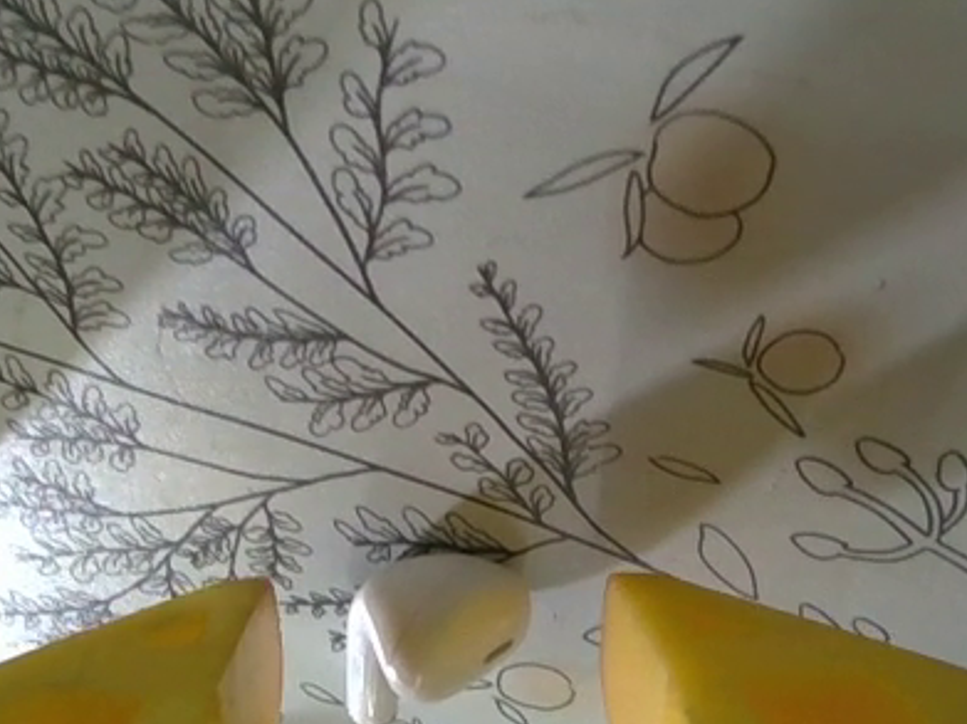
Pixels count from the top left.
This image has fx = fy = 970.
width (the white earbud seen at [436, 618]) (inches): 0.5
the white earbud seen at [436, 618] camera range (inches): 3.8
